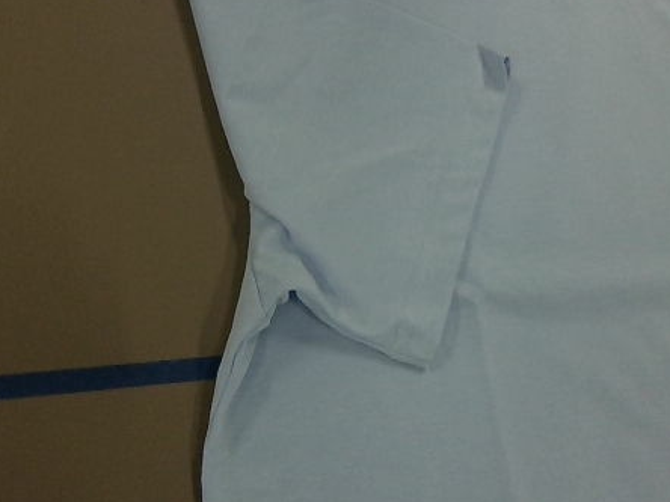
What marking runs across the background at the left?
A dark blue stripe

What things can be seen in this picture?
A light blue shirt and a strip of blue tape

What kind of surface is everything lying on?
A flat brown surface

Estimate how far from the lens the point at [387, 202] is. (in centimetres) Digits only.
34.9

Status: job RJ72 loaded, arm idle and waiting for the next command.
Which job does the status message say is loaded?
RJ72

